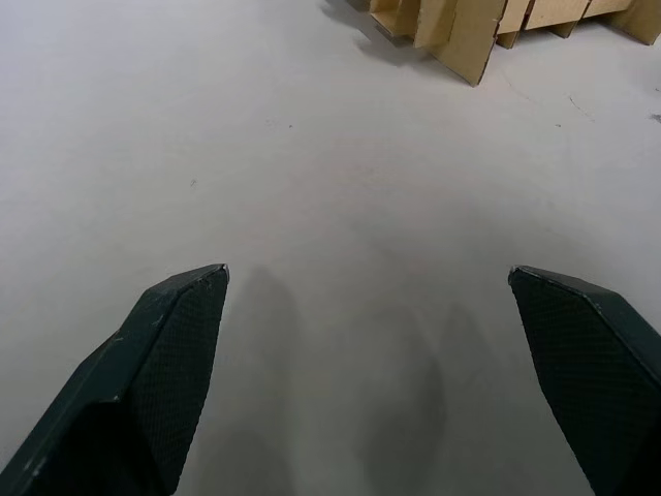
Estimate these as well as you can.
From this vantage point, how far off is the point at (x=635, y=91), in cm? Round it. 20
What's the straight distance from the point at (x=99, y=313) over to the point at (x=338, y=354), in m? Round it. 0.06
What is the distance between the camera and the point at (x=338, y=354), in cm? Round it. 10
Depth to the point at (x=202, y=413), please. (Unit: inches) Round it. 3
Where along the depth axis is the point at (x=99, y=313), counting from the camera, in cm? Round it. 10
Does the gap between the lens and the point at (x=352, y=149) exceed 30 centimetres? no
